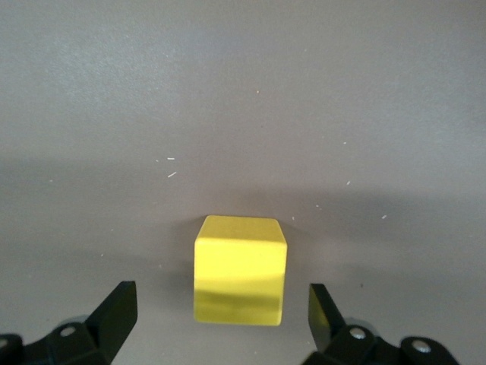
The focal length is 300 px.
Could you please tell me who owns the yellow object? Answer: I can't tell who owns it from the photo.
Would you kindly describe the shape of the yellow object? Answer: It is shaped like a cube with slightly rounded edges.
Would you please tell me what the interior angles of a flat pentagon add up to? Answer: The interior angles of a flat pentagon add up to 540 degrees.
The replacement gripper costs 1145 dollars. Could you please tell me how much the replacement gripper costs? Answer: 1145 dollars
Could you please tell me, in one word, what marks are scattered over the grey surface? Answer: Specks
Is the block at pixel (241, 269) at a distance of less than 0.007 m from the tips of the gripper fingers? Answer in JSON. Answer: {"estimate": false}
